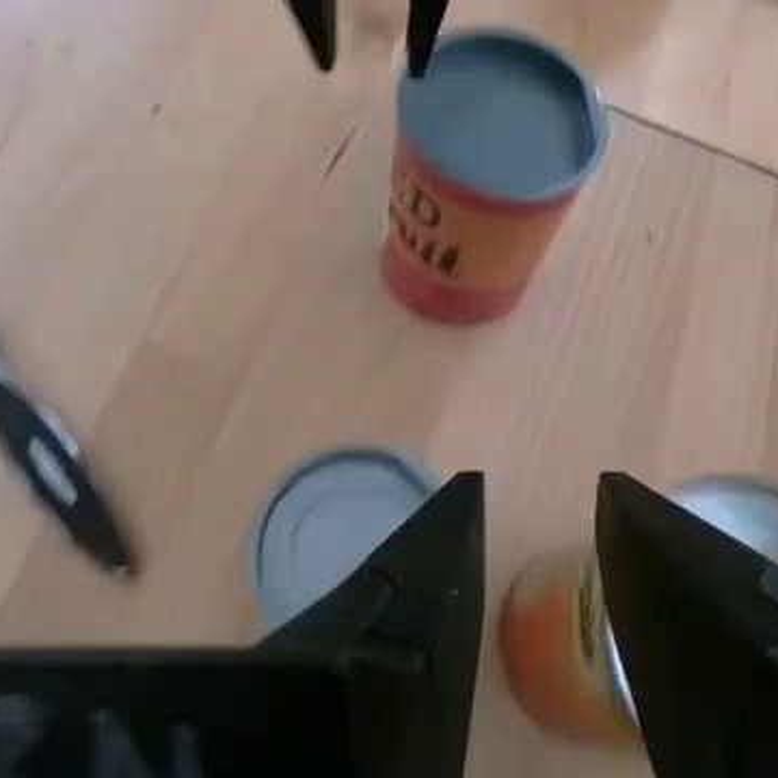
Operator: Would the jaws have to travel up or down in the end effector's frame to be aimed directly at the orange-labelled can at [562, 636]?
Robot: You'd move down.
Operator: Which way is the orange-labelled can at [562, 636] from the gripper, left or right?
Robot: Right, as far as I can tell.
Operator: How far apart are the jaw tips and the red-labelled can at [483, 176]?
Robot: roughly 4.9 in
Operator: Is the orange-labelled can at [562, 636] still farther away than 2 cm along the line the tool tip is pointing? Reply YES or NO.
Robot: YES
